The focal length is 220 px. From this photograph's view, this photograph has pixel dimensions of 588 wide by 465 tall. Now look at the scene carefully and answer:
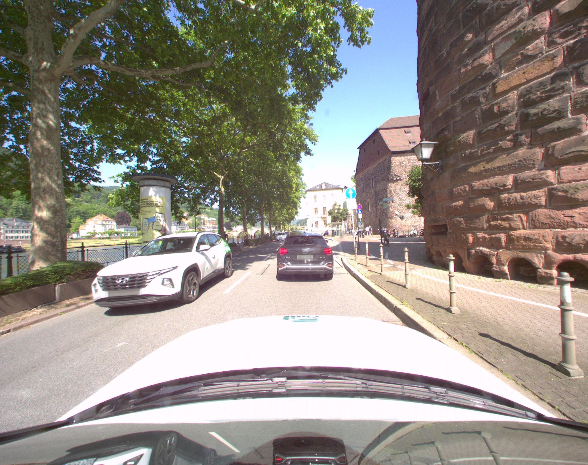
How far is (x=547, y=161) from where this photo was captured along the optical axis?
430cm

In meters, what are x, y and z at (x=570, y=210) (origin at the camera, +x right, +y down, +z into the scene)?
(5.22, -0.42, 4.10)

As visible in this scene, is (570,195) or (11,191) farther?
(11,191)

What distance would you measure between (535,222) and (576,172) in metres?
1.04

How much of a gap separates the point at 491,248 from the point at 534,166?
1891 mm

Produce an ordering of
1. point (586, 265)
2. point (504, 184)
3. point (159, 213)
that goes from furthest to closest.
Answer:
point (159, 213) → point (504, 184) → point (586, 265)

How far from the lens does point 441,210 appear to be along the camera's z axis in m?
6.56

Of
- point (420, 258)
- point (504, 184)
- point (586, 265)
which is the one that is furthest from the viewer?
point (420, 258)

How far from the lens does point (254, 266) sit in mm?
9820

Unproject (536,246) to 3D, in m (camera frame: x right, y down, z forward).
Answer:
(5.00, 0.28, 4.49)

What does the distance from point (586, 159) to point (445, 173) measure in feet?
8.36

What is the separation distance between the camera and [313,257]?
6.45 metres

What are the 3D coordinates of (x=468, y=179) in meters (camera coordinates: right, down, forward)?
(4.49, -1.33, 5.61)

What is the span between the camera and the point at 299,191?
4051cm

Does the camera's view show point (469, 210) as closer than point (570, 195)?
No

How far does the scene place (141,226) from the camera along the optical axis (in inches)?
398

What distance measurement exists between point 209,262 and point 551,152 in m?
7.99

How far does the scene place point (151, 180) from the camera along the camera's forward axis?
10.0 m

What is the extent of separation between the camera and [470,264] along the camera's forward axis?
5.77 m

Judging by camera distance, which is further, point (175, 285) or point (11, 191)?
point (11, 191)

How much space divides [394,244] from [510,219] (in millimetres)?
13202

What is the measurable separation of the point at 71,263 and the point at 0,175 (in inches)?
390

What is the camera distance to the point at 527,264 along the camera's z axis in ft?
15.8
